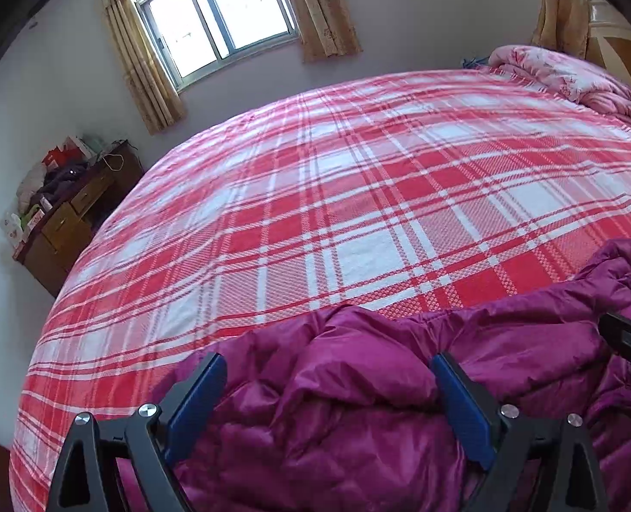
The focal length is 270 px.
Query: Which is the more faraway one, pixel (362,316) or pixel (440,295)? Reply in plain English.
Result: Measured from the camera, the farther of pixel (362,316) and pixel (440,295) is pixel (440,295).
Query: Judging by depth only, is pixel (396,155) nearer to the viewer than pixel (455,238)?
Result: No
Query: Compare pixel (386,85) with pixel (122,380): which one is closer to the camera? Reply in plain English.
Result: Of pixel (386,85) and pixel (122,380), the camera is closer to pixel (122,380).
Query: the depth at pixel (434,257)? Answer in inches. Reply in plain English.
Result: The depth of pixel (434,257) is 6.6 in.
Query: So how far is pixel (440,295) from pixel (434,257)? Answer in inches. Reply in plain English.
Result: The actual distance between pixel (440,295) and pixel (434,257) is close to 1.3 in.
